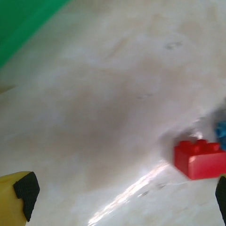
- left or right from the fingertips to the small red lego seen at <201, 158>: right
- the small red lego seen at <201, 158> forward offset from the gripper tips along the approach axis (cm): 4.0
- the green bin seen at <5, 28> side relative to gripper (left/right): left
- the green bin seen at <5, 28> vertical misalignment, end effector frame (cm): 7.0 up
- the green bin seen at <5, 28> distance along gripper axis (cm): 5.1
